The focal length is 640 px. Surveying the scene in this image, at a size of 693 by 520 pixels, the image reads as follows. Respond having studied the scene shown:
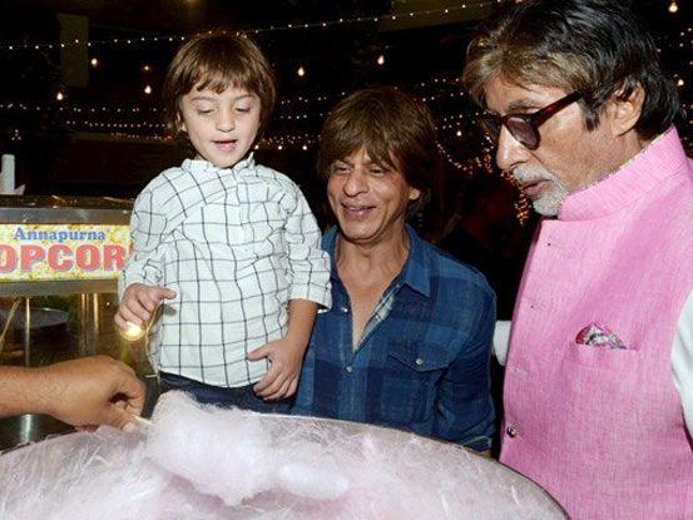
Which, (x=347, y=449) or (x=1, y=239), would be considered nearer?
(x=347, y=449)

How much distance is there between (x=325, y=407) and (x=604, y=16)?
141cm

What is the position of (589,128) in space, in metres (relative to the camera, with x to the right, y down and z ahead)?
(0.53, -0.29, 1.42)

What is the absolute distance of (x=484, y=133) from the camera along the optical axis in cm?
171

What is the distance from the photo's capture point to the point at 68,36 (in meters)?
13.0

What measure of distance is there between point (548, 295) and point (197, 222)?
1.18 m

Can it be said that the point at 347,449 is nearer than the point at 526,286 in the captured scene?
Yes

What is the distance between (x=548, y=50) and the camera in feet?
4.64

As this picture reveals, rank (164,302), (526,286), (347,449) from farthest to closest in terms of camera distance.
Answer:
(164,302), (526,286), (347,449)

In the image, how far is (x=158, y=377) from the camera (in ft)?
7.10

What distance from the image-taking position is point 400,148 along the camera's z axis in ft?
7.29

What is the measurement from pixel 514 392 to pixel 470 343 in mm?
662

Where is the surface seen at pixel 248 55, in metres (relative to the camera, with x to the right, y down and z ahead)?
(-0.33, -0.69, 2.16)

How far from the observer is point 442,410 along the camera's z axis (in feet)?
7.21

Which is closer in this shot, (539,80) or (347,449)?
(347,449)

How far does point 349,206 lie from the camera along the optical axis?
222 centimetres

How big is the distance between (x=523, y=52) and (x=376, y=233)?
0.93 meters

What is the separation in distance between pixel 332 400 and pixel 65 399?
1.21 meters

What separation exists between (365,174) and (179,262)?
696 millimetres

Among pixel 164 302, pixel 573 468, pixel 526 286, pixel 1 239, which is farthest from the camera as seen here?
pixel 1 239

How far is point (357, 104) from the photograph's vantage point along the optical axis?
2.26 meters

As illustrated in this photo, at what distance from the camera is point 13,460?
0.89 meters

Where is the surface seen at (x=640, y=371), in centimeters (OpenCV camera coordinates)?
(53, 20, 116)
